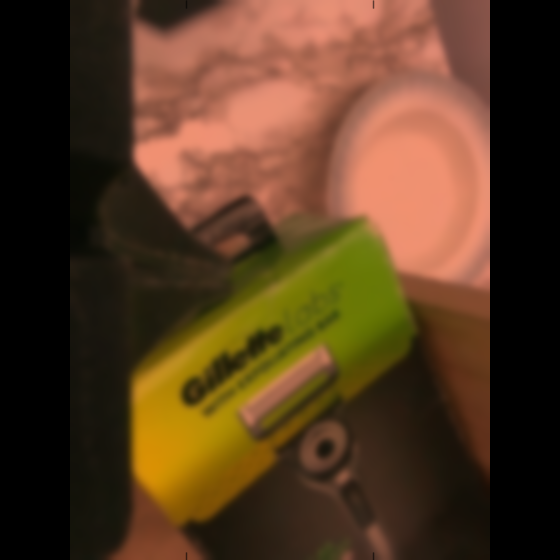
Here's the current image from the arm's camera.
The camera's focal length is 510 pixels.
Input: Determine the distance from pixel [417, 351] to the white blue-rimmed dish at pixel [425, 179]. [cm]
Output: 34.2 cm
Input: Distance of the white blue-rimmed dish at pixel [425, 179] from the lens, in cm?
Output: 48.7 cm
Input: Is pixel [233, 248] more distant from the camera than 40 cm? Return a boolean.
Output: false
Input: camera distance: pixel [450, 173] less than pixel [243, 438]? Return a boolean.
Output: false
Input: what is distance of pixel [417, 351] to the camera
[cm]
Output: 18.0 cm
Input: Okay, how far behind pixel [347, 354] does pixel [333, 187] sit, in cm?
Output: 24.4 cm
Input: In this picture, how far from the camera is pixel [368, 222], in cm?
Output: 16.0 cm
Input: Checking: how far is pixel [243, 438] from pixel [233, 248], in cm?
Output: 6.3 cm
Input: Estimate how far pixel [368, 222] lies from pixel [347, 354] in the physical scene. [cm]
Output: 4.3 cm
